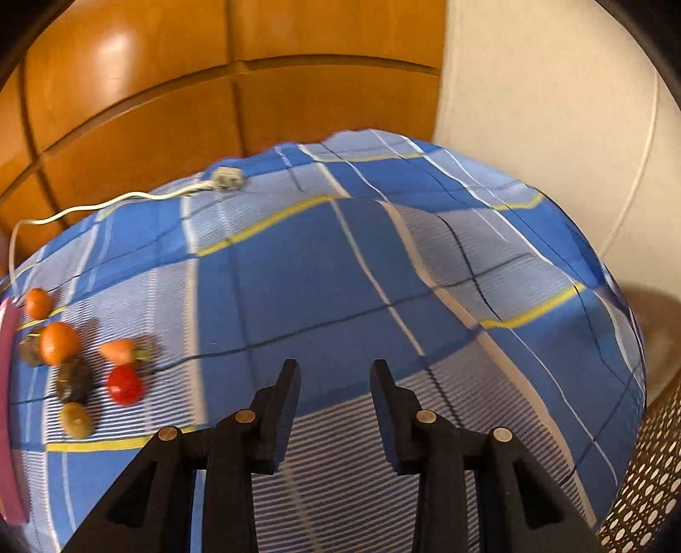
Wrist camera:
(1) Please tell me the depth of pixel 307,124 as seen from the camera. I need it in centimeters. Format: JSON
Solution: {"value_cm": 36.8}
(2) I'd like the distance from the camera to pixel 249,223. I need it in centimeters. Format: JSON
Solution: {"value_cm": 21.5}
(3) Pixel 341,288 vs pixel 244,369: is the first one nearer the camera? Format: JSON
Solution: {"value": false}
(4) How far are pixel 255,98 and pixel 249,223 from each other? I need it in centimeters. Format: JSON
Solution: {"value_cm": 25.7}
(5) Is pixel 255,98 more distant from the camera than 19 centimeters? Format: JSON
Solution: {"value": true}
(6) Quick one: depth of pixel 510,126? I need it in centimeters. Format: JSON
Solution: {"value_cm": 29.5}
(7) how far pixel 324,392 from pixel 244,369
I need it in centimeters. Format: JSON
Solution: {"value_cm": 4.8}
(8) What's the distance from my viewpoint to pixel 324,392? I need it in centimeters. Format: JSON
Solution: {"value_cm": 13.4}
